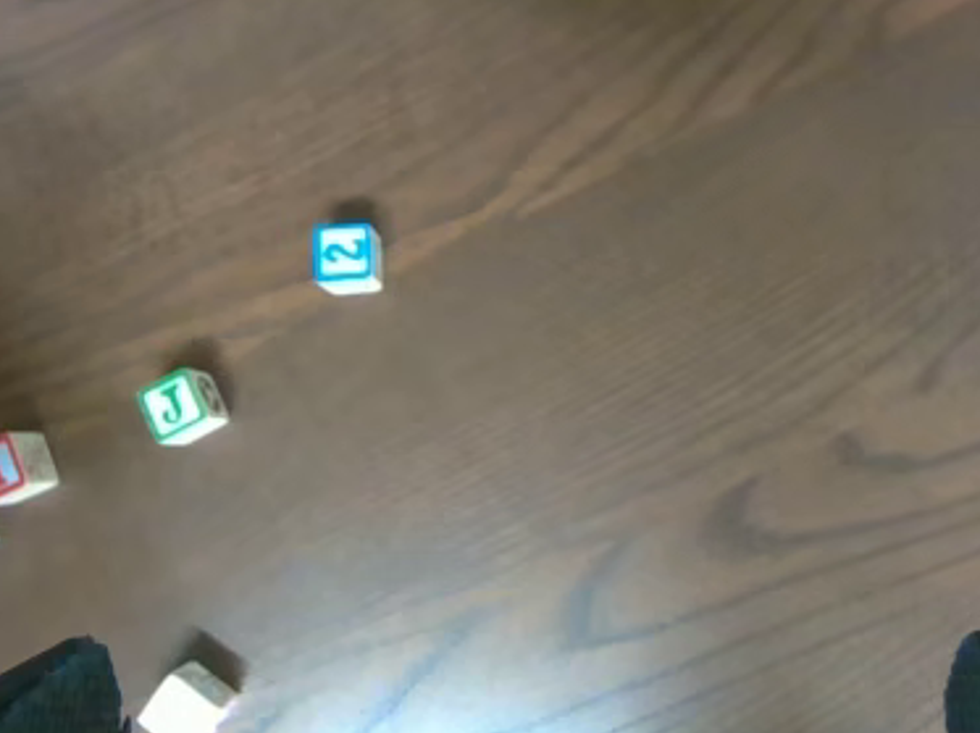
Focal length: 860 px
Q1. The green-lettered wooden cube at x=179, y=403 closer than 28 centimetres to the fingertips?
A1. no

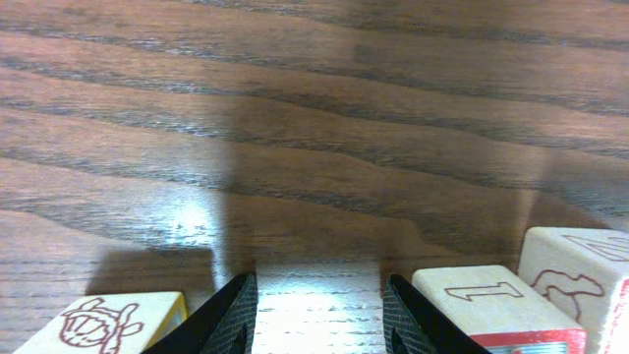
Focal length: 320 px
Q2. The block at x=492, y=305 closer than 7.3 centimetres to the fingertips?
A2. yes

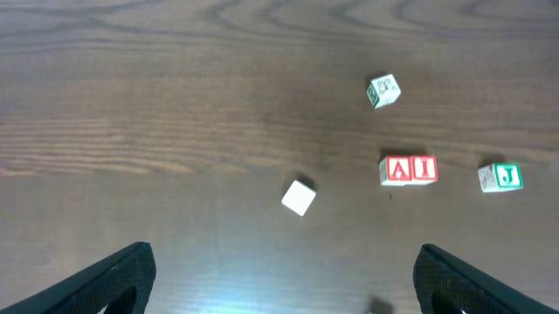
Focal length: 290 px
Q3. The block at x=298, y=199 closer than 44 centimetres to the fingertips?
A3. yes

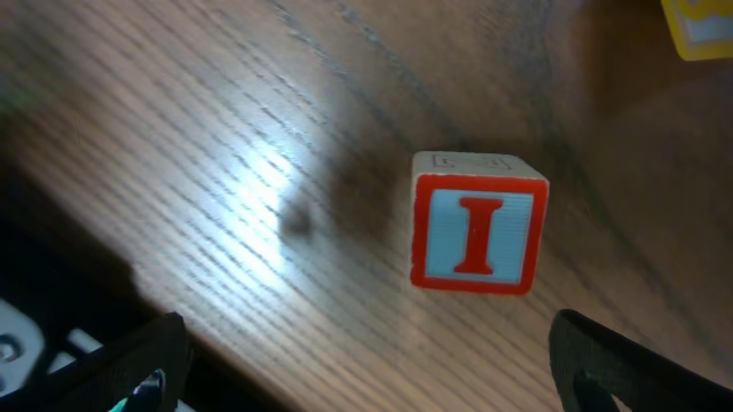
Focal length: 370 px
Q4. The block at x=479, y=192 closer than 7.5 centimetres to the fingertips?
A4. yes

